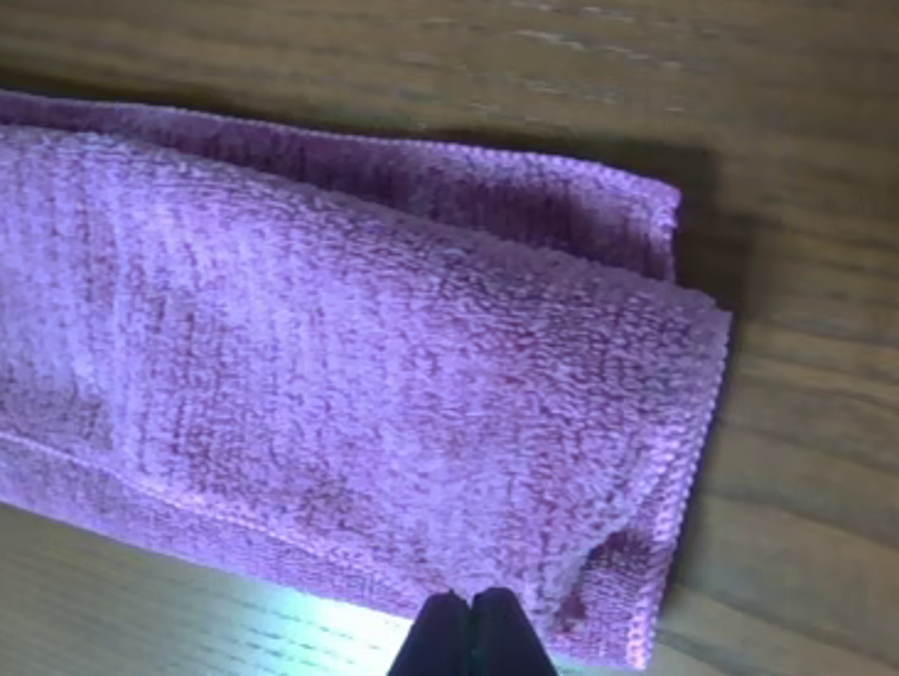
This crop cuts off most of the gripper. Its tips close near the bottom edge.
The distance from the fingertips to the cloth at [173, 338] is 4.6 in.
